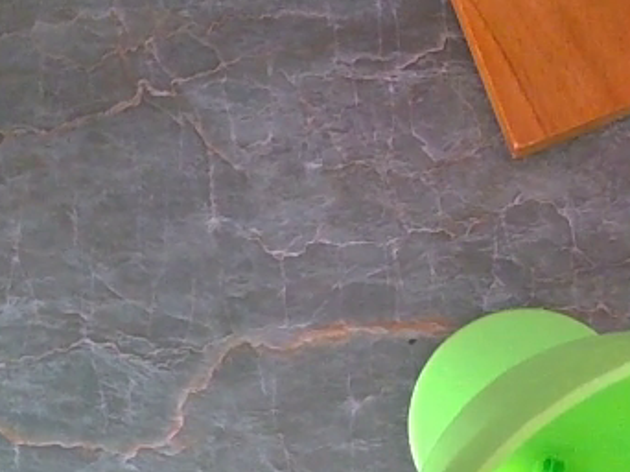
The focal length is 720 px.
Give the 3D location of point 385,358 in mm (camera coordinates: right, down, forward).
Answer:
(24, 41, 238)

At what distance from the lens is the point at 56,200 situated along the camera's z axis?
0.884ft

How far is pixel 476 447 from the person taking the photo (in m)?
0.078

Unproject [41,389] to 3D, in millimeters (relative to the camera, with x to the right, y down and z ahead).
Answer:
(-96, 55, 265)

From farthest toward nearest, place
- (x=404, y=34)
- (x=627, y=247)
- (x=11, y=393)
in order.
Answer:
1. (x=11, y=393)
2. (x=404, y=34)
3. (x=627, y=247)

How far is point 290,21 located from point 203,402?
13.4 centimetres

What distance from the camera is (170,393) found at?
25.4 centimetres

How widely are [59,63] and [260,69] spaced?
0.073m

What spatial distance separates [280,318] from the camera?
24.7 cm

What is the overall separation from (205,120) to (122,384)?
0.315 feet

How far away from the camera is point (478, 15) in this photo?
8.71 inches

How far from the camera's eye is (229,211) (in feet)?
0.836

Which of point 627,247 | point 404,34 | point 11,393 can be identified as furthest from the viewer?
point 11,393

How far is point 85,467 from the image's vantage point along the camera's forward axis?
0.848 ft

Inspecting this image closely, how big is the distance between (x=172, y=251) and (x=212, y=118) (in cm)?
4.8

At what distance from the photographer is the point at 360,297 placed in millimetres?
242

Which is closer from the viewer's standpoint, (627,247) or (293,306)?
(627,247)

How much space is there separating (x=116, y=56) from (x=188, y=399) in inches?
4.82

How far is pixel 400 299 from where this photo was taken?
0.239 meters

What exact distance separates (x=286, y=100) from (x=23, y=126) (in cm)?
9.6

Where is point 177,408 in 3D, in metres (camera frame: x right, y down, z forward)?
(-0.047, 0.060, 0.253)

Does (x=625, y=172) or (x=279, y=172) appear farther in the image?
(x=279, y=172)

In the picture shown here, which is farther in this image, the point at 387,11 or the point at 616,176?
the point at 387,11
